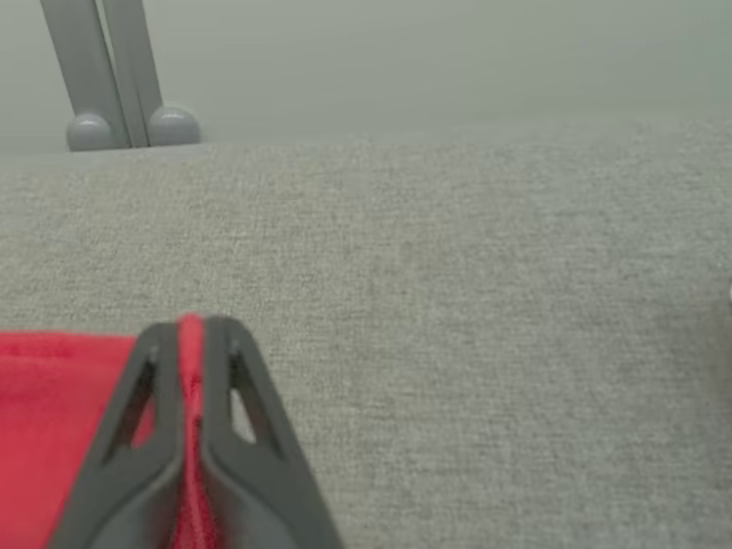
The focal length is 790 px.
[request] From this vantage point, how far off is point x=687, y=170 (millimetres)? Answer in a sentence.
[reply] Point x=687, y=170 has a depth from the camera of 283mm.
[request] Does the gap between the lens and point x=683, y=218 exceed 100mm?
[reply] Yes
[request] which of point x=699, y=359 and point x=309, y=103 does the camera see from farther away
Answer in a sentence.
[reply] Of point x=699, y=359 and point x=309, y=103, the more remote from the camera is point x=309, y=103.
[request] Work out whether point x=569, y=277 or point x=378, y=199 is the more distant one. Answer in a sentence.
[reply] Of point x=569, y=277 and point x=378, y=199, the more remote from the camera is point x=378, y=199.
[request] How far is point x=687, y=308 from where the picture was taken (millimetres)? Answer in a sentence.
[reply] In this image, the depth of point x=687, y=308 is roughly 224mm.
